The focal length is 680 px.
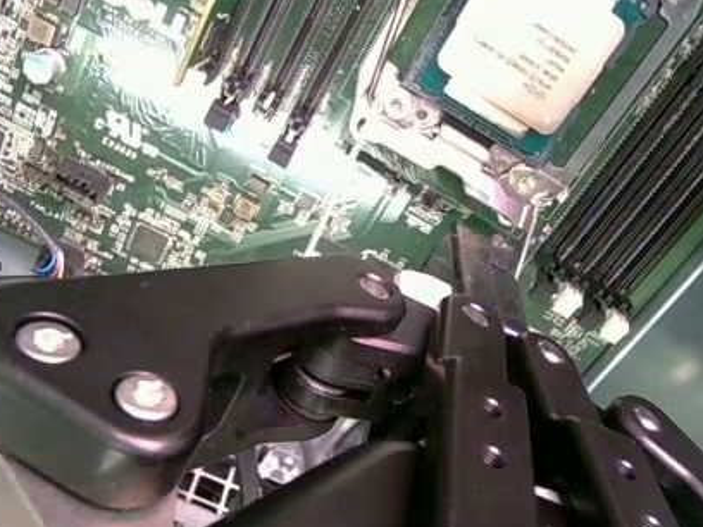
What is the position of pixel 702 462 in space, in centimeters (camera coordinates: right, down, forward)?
(5.8, 3.3, 10.5)

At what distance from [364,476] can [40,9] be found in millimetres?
189

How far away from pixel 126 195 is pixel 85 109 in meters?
0.029

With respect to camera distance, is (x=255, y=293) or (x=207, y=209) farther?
(x=207, y=209)

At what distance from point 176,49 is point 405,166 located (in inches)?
3.04

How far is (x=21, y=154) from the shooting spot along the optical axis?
232 millimetres

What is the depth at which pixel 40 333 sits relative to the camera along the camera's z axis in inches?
2.89

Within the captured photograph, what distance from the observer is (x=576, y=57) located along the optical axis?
0.640 ft

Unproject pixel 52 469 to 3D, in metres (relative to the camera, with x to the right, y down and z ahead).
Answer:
(-0.029, 0.020, 0.068)

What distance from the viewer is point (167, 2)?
0.207 meters

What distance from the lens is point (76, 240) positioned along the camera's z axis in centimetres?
24.5

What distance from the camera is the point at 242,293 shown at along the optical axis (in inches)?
3.81

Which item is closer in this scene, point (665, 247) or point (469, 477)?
point (469, 477)

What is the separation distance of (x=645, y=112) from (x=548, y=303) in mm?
73

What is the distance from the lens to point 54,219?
242 millimetres

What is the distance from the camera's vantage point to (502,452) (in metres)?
0.083

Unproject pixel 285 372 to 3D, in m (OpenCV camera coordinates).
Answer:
(-0.010, 0.018, 0.110)

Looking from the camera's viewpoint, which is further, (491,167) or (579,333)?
(579,333)

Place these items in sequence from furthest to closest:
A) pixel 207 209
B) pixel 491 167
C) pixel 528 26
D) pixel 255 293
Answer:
pixel 207 209 → pixel 491 167 → pixel 528 26 → pixel 255 293

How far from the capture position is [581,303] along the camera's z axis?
0.225 metres

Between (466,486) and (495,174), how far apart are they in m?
0.155

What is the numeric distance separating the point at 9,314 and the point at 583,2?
0.562 ft

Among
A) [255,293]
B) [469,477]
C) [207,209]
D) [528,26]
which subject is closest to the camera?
[469,477]
